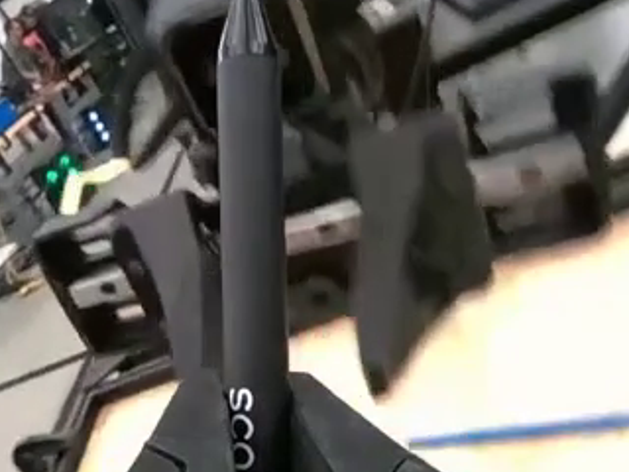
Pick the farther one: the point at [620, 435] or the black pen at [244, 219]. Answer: the point at [620, 435]
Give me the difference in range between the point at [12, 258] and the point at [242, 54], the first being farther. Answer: about 400.2 cm
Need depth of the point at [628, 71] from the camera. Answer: about 57.1 cm
